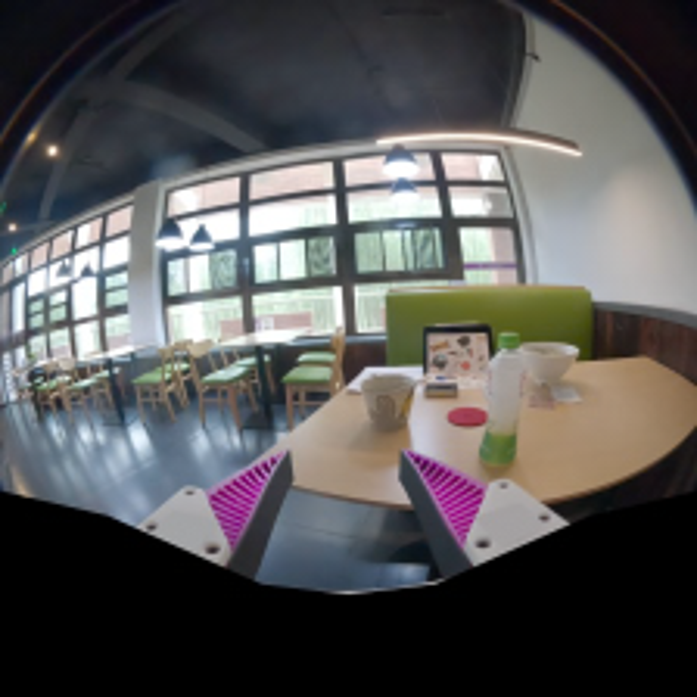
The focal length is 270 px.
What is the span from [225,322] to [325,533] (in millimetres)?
3175

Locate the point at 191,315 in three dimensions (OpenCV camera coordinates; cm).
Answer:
(-232.3, -46.9, 352.6)

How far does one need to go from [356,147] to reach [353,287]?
1903 mm

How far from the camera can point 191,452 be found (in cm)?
189.2

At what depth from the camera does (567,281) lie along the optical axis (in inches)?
70.52

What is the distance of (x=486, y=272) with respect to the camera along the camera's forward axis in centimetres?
296.2

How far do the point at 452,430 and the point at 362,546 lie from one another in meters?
0.982

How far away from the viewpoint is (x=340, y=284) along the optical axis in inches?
132.15

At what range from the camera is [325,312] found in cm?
348.2

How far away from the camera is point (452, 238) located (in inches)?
116.52

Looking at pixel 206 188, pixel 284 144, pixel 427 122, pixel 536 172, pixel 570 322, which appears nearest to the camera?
pixel 570 322

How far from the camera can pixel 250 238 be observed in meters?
3.284

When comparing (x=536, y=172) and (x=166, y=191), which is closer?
(x=536, y=172)

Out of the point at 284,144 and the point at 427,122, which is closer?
the point at 427,122

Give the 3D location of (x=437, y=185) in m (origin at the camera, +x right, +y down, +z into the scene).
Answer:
(1.110, -2.042, 2.853)

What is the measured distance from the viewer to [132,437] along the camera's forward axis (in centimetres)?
204.1

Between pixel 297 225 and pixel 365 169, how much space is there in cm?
118.5

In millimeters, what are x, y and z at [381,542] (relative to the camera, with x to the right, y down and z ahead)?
(155, 934, 1047)

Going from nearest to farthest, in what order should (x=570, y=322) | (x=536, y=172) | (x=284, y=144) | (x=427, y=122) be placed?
(x=570, y=322)
(x=536, y=172)
(x=427, y=122)
(x=284, y=144)

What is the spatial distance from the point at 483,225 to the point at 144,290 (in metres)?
4.563

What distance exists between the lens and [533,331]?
120.5 centimetres

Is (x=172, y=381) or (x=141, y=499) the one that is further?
(x=172, y=381)

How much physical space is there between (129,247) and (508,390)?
178.48 inches
